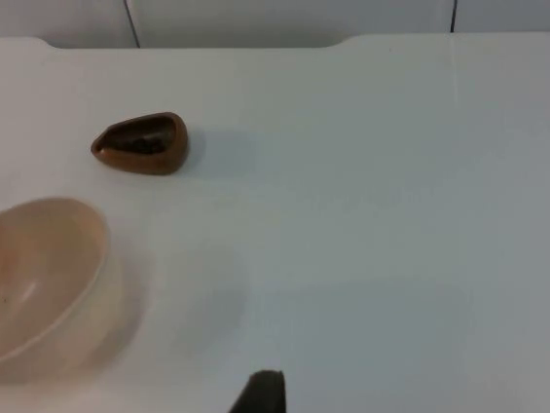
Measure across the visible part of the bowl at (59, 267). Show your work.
Actual size: about 13.1 cm
Opposite edges: (60, 198), (60, 370)
Size in the image = 370 - 198 = 172 px
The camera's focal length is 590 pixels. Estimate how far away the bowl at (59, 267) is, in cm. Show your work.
Distance from the camera = focal length * actual size / size in the image = 590 * 13.1 / 172 = 44.9 cm
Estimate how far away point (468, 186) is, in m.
0.55
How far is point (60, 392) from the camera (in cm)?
43.7
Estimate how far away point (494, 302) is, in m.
0.47
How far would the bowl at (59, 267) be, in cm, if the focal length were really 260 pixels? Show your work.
Distance from the camera = focal length * actual size / size in the image = 260 * 13.1 / 172 = 19.8 cm
